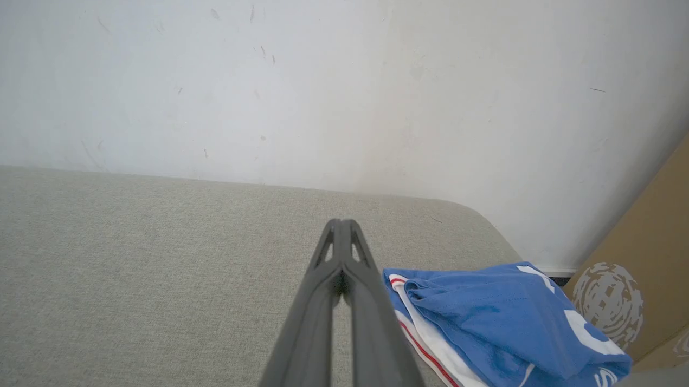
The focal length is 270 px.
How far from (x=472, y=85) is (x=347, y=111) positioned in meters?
0.25

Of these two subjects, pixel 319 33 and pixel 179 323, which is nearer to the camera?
pixel 179 323

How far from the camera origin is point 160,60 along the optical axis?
18.72 inches

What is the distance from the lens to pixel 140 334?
8.47 inches

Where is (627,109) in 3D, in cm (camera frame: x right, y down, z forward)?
(60.2, -18.0, 54.2)

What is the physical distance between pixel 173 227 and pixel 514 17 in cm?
63.2

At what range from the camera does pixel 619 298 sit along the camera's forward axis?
60.7 cm

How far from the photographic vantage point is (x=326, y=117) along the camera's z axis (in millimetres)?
542

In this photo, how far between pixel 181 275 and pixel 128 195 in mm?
209

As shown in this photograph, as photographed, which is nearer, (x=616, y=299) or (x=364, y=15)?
(x=364, y=15)

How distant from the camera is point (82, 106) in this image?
1.691 ft

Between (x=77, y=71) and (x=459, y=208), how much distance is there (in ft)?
2.56

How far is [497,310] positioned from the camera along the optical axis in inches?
9.42

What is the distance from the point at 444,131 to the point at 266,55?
0.38 metres

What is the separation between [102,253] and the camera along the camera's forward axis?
0.28m

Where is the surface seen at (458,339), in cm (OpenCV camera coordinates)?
(10.2, 13.1, 23.7)

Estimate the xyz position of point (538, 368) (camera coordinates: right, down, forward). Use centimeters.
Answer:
(16.4, 14.9, 22.1)

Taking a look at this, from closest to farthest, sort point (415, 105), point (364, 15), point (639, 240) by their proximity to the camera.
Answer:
point (364, 15) < point (415, 105) < point (639, 240)

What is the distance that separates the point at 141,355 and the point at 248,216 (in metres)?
0.20

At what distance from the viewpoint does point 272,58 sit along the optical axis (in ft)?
1.57

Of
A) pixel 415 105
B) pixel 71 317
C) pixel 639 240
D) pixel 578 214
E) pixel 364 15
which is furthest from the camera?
pixel 578 214

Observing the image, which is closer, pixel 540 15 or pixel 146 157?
pixel 540 15

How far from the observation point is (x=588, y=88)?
0.52 m
